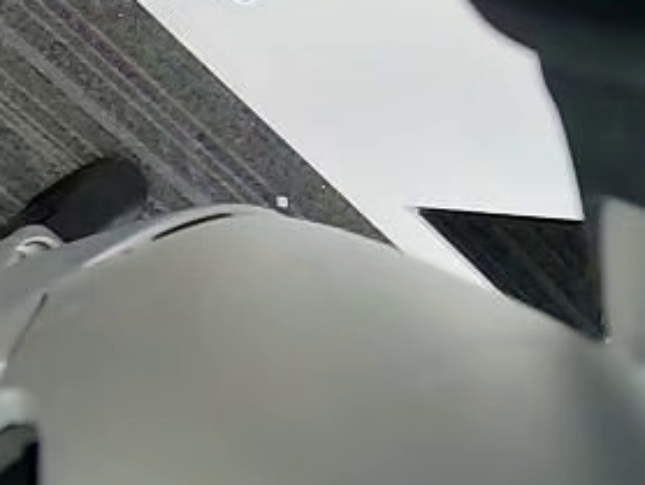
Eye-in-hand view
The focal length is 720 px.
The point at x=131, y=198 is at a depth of 24.4 in.
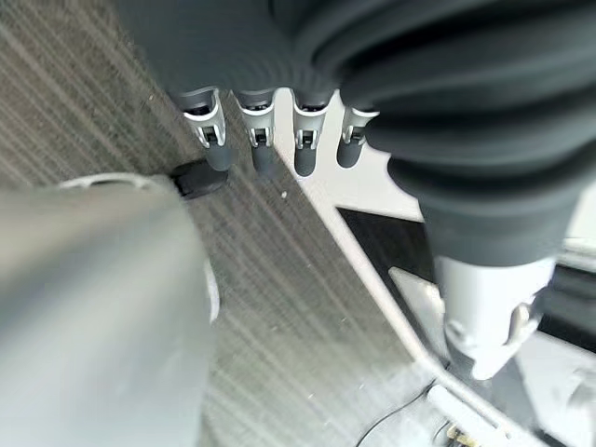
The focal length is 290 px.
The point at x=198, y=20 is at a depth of 2.4 in.
